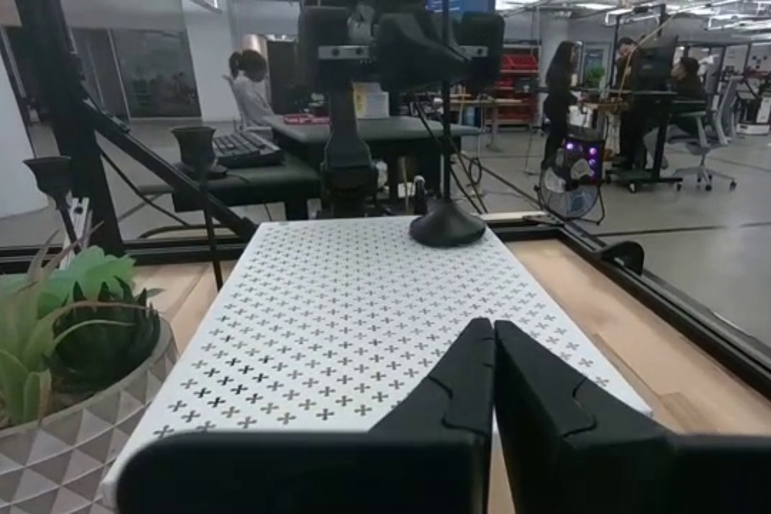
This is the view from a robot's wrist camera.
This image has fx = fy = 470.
Is the plant pot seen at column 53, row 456 leftward or rightward of the gripper?
A: left B: right
A
In the gripper frame, how far must I translate up or down so I'm aligned with the plant pot?
A: down by 10.8 centimeters B: up by 10.8 centimeters
A
Camera distance of the plant pot?
A: 21.7 centimeters B: 12.6 centimeters C: 37.4 centimeters
A
